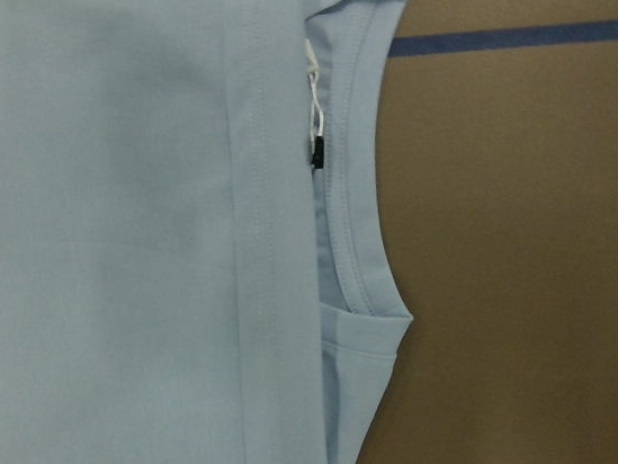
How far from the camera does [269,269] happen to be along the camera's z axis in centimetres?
25.0

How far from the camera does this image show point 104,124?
0.28 m

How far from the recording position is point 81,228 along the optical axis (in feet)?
0.88

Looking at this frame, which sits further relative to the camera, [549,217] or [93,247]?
[93,247]

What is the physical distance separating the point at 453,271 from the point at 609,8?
14.5cm

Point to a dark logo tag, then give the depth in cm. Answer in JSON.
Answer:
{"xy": [316, 152], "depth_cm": 25.6}

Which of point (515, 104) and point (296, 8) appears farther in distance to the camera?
point (296, 8)

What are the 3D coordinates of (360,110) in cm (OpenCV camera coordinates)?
(2.5, -5.9, 25.6)

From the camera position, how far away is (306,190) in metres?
0.25

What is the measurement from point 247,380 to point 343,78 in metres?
0.15

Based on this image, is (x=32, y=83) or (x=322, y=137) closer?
(x=322, y=137)

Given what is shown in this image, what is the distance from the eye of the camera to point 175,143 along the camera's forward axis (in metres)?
0.27

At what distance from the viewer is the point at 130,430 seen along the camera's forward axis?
0.25 metres

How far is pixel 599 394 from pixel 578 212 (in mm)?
81

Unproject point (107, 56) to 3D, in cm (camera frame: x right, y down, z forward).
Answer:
(-10.9, -9.5, 28.2)

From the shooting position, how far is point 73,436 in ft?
0.83

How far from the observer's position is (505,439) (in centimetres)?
22.8

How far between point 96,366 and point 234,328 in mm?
72
